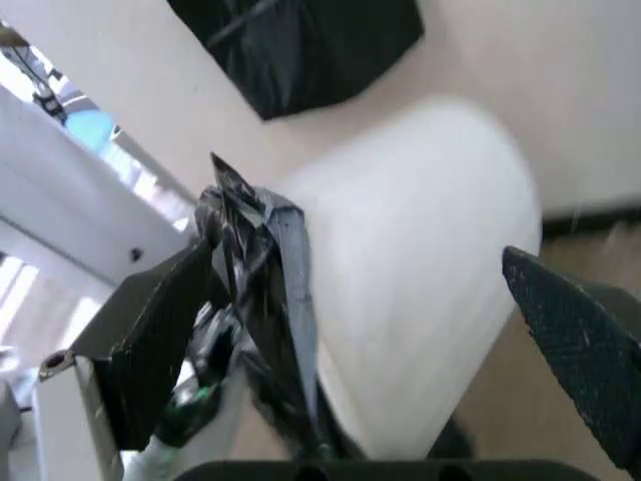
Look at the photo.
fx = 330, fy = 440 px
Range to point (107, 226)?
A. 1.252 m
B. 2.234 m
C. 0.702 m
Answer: A
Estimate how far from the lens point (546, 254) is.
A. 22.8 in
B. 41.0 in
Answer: A
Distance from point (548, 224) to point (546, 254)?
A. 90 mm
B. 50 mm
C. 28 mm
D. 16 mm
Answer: B
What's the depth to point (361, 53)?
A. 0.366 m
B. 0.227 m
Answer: A
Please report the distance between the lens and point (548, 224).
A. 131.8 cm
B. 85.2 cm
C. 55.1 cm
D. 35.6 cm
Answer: C
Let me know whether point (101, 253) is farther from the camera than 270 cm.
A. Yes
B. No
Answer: B
